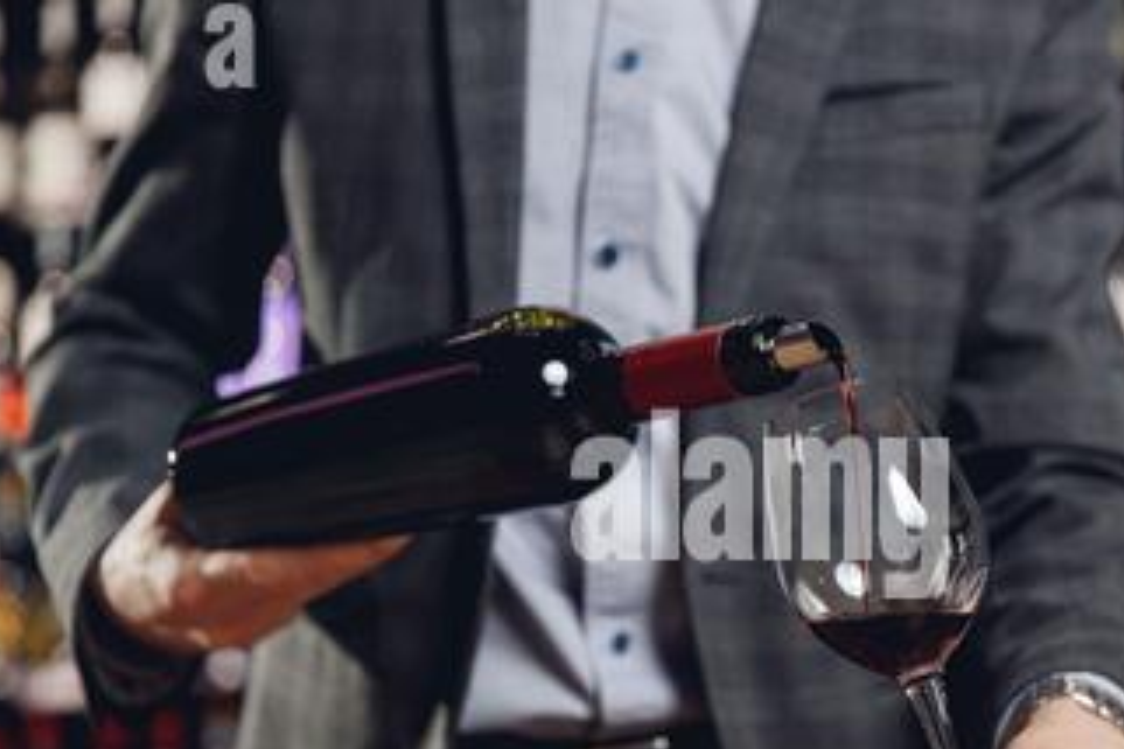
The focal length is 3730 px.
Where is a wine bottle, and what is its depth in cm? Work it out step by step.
Location: (460, 421)
Edge pixels: (180, 491), (831, 337)
Apparent size = √((831 - 180)² + (491 - 337)²) = 669 px
Actual size ≈ 29.5 cm
Distance = focal length · actual size / apparent size = 3730 · 29.5 / 669 = 164.5 cm
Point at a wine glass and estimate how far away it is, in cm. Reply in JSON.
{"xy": [884, 572], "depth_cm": 159.2}
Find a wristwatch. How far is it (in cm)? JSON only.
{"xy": [1094, 705], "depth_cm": 169.2}
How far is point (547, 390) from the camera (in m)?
1.629
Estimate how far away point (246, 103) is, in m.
1.958
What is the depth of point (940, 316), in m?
1.930
